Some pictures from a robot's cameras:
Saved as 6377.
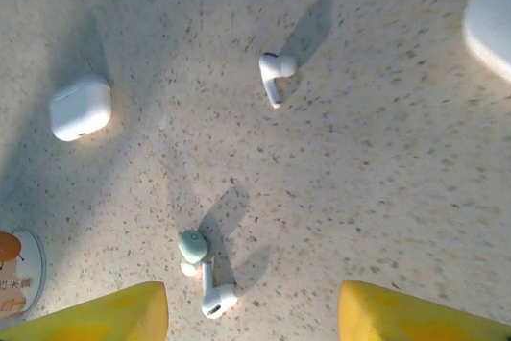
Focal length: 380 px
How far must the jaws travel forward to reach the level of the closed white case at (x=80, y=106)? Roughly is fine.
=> roughly 21 cm
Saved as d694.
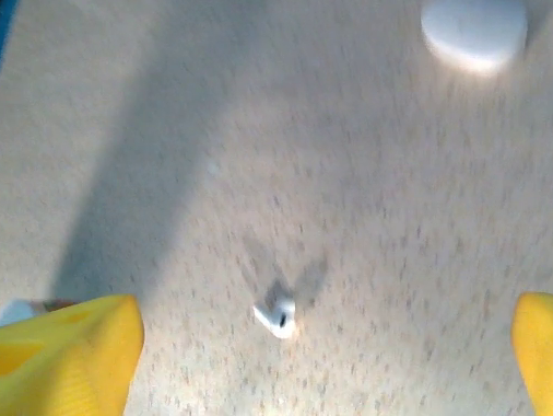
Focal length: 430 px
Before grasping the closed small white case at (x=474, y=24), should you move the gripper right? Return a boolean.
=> true
